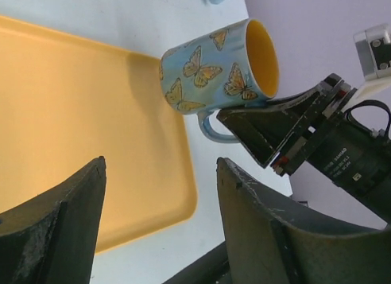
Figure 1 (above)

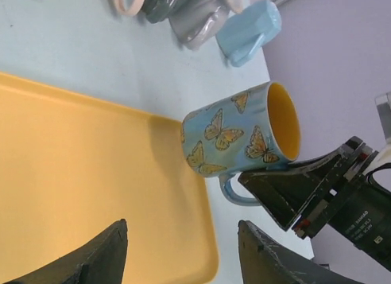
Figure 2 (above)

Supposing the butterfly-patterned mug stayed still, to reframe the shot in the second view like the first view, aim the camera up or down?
down
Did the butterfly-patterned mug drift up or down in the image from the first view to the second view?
down
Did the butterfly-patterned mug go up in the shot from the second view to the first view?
yes
